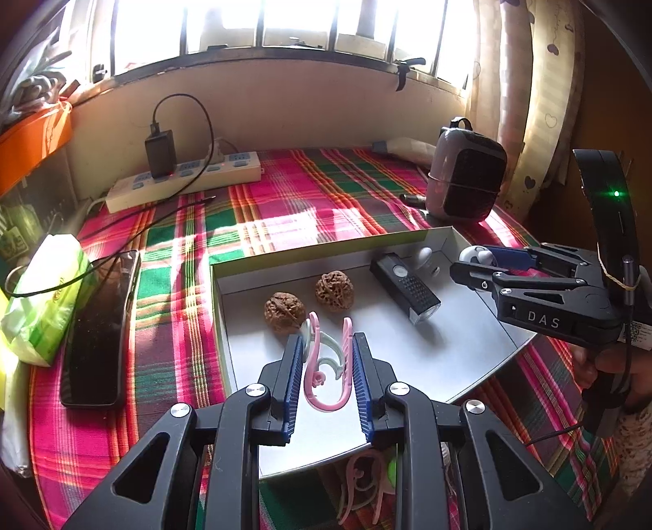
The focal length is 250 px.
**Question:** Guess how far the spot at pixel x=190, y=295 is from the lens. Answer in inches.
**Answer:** Roughly 7.5 in

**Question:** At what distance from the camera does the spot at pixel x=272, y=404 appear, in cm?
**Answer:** Roughly 7.1 cm

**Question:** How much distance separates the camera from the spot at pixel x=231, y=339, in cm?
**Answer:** Roughly 16.7 cm

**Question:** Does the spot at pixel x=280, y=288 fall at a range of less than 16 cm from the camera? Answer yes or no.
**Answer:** No

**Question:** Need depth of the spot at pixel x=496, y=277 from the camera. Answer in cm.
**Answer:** Roughly 13.8 cm

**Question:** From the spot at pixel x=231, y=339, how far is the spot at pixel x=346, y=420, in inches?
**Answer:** Roughly 3.8 in

